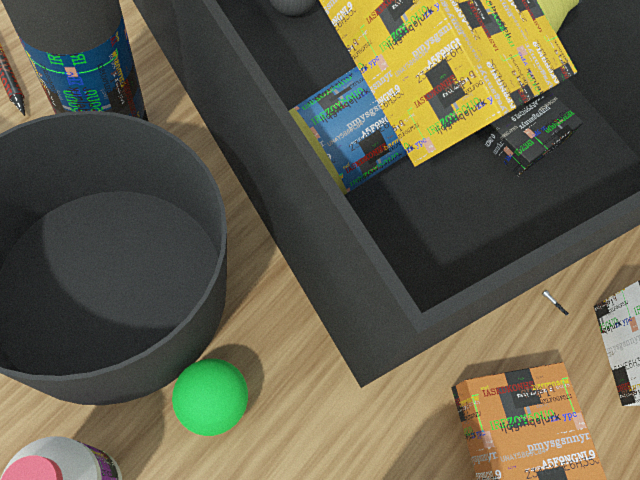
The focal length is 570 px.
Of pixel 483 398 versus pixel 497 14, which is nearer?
pixel 497 14

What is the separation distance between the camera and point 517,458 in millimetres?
430

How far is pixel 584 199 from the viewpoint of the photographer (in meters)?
0.58

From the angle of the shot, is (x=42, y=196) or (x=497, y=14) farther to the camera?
(x=42, y=196)

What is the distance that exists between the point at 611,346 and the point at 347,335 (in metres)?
0.25

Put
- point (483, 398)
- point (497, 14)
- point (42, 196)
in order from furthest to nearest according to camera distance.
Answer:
point (42, 196) > point (483, 398) > point (497, 14)

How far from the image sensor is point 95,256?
1.604ft

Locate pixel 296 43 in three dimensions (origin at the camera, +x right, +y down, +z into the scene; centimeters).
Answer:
(-2.6, -21.5, 62.0)

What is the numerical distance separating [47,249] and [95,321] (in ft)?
0.26

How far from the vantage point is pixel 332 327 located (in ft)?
1.55

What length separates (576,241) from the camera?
36.0 centimetres

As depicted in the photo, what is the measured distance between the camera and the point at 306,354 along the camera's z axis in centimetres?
48.0

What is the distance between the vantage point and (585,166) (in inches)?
23.54

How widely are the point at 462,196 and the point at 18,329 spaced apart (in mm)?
417

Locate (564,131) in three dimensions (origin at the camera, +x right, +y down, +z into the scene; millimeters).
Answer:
(247, -110, 578)

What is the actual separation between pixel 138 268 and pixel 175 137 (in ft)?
0.43

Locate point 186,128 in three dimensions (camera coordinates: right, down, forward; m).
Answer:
(-0.133, -0.111, 0.560)

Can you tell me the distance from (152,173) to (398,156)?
21.1 centimetres

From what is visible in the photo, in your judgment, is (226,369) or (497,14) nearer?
(497,14)

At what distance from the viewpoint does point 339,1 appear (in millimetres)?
384

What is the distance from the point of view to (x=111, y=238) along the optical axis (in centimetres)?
49.8

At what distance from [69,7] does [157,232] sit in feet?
0.66

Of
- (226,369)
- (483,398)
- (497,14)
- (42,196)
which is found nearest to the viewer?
(497,14)
